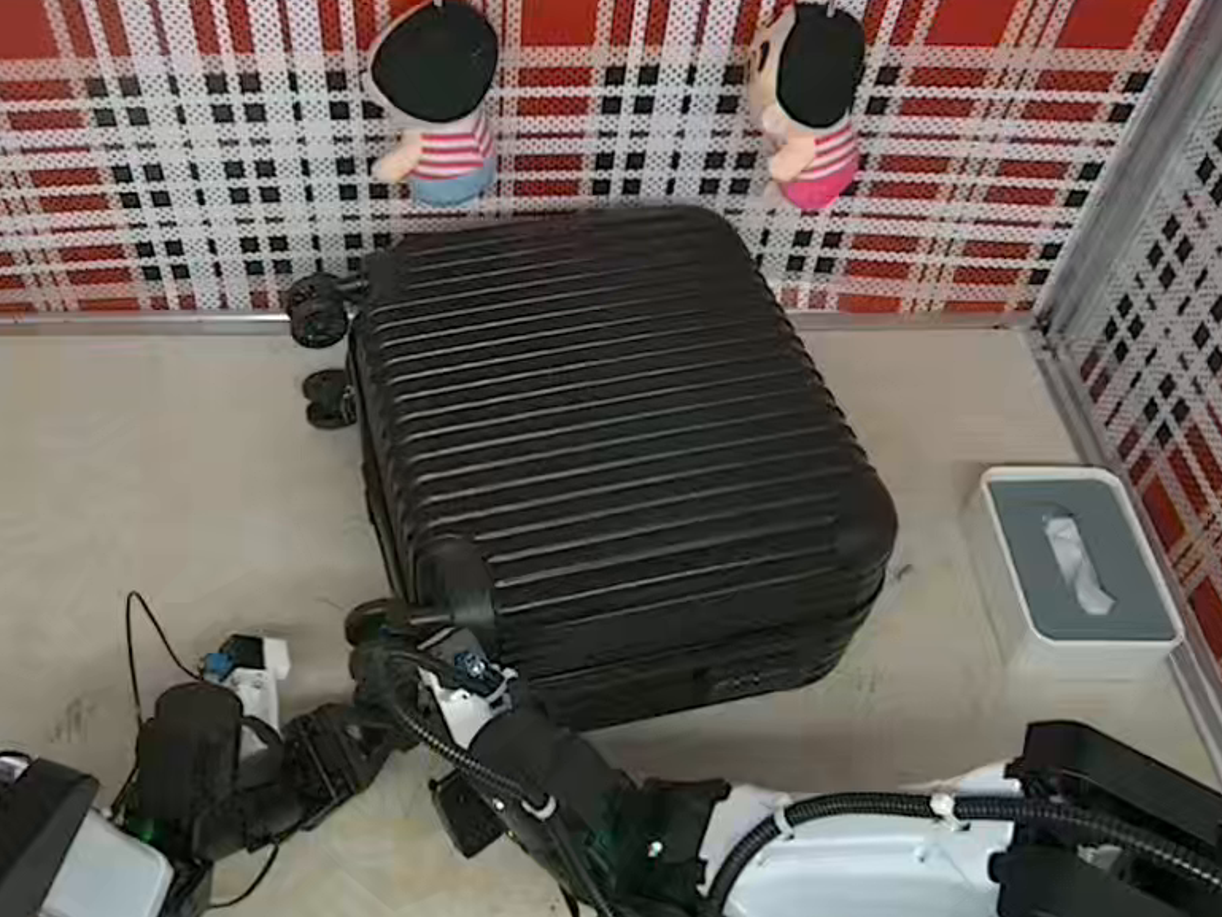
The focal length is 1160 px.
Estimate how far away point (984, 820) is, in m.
0.50
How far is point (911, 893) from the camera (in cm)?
51.4
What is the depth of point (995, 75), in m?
1.06
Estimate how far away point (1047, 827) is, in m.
0.50
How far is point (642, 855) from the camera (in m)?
0.64
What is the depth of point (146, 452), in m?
1.12
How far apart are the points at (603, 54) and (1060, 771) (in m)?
0.76
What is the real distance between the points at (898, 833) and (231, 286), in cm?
94.4
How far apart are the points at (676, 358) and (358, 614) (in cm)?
31.8
